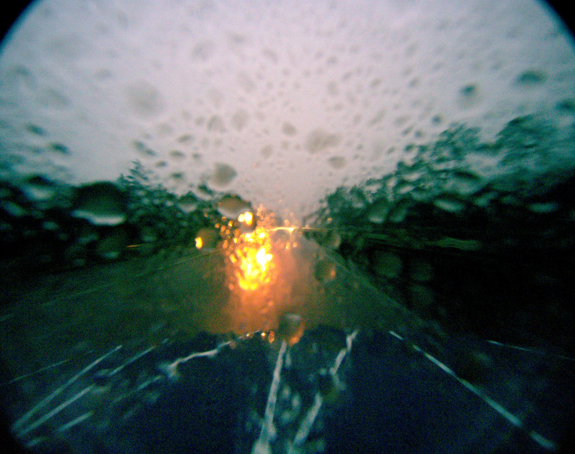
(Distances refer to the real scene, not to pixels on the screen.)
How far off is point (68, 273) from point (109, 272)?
1.82m

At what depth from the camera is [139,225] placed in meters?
26.8

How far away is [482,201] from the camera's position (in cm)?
3649

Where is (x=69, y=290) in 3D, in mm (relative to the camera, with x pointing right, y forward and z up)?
(-6486, 5976, -1823)

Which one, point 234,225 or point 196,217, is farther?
point 196,217

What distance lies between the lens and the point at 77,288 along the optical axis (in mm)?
6201

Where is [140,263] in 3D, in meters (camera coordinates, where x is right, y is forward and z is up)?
(-7.87, 10.73, -1.82)

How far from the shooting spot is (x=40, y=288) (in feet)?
20.9

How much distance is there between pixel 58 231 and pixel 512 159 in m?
63.4

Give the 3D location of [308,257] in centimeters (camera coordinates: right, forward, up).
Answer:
(105, 1097, -151)

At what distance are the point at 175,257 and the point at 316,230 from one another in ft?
74.0

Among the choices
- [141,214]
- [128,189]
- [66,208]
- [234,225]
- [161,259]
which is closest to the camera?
[161,259]

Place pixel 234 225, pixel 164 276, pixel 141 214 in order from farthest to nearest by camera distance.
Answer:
pixel 234 225
pixel 141 214
pixel 164 276

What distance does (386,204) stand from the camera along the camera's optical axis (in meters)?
67.7

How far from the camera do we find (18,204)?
28.9 metres

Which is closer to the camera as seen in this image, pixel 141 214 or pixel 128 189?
pixel 141 214

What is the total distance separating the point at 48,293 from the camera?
5819mm

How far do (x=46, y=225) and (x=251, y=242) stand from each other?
19461mm

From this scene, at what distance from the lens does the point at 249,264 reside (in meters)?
9.42

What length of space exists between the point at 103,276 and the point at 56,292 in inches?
78.2

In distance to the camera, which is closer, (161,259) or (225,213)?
(161,259)

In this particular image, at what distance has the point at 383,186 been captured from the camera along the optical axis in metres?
64.7

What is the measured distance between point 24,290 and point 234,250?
10.1 meters
